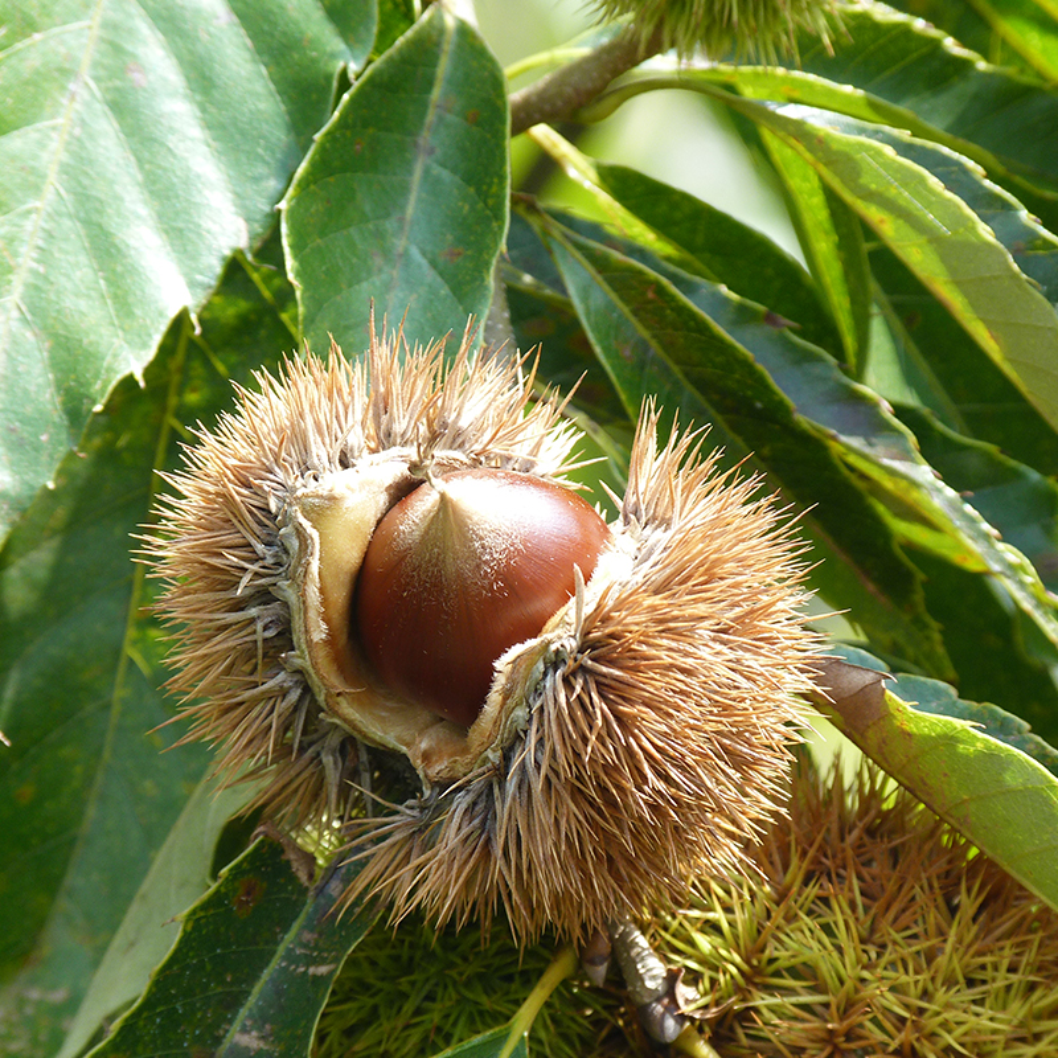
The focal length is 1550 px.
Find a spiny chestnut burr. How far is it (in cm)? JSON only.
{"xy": [513, 684], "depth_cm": 16.4}
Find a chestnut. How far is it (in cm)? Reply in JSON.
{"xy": [468, 579], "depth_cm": 16.6}
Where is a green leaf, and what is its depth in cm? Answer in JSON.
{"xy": [745, 427], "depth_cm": 21.0}
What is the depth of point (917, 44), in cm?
24.2
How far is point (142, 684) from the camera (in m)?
0.229
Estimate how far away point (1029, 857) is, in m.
0.169
